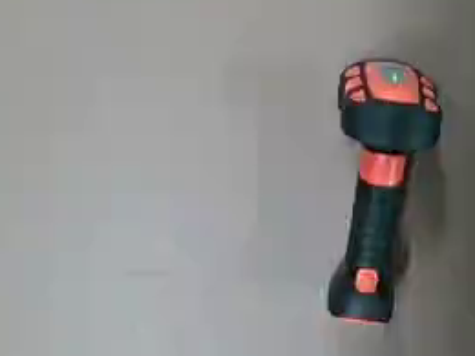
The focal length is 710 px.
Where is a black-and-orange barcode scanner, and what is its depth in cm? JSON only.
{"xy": [390, 110], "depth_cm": 47.7}
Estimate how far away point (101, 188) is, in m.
0.574
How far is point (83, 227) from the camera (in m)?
0.579
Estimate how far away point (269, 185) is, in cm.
57.1
